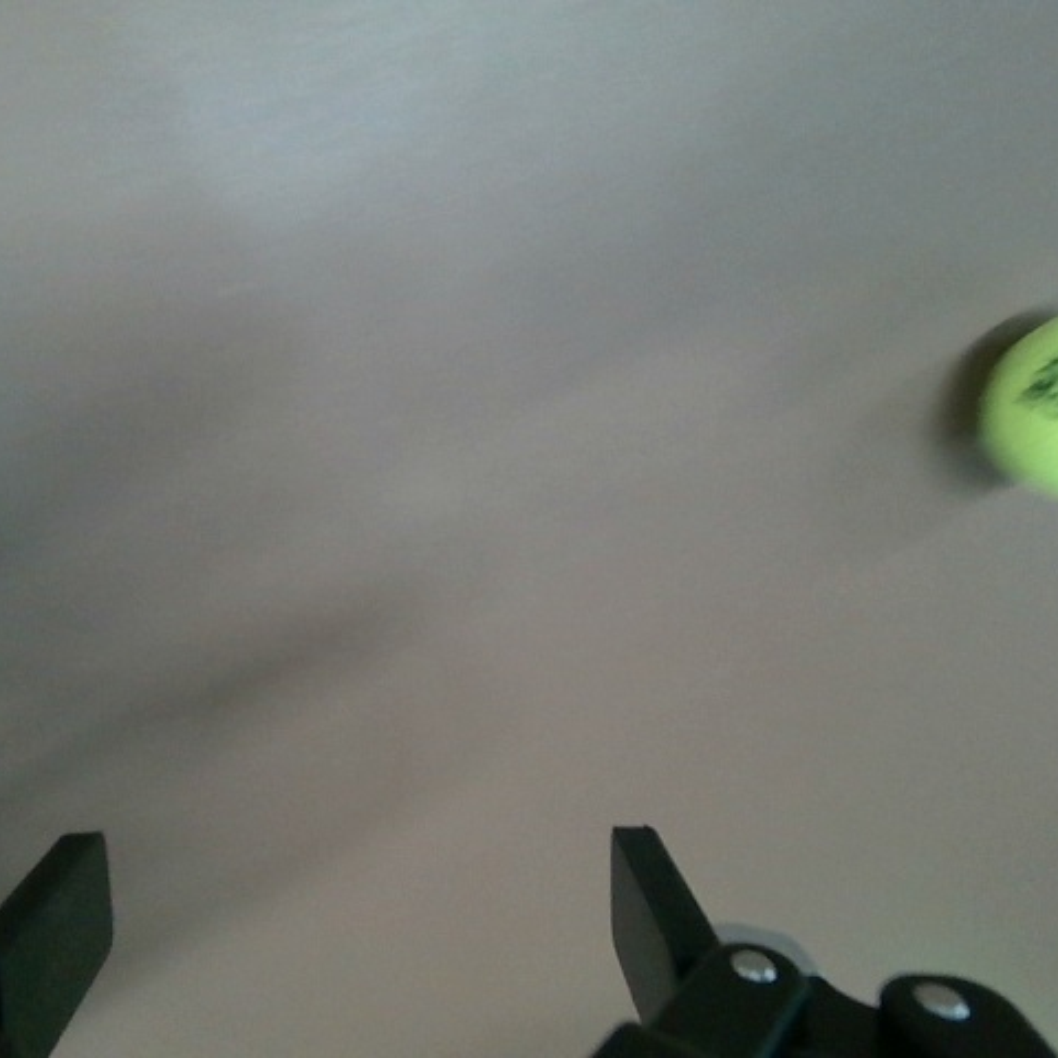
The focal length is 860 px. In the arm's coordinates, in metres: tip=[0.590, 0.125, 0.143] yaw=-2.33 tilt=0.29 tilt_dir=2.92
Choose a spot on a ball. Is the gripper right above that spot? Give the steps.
Ball: pixel (1052, 391)
Going straight down, the gripper lands at: (318, 556)
Error right in the image ≈ 0.249 m
Error up in the image ≈ 0.054 m
Image right, in the arm's axes = (cos(yaw), sin(yaw)) = (cos(-2.33), sin(-2.33)) = (-0.688, -0.725)
Image up, in the arm's axes = (-sin(yaw), cos(yaw)) = (0.725, -0.688)
Move = error right × image right + error up × image up = 0.249 × (-0.688, -0.725) + 0.054 × (0.725, -0.688) = (-0.132, -0.218) m
New position = tip + move = (0.590, 0.125) + (-0.132, -0.218) = (0.458, -0.093) m
Distance to move = √((-0.132)² + (-0.218)²) = 0.255 m
Lined up (within 0.02 m)? 0.255 ≥ 0.02, so no
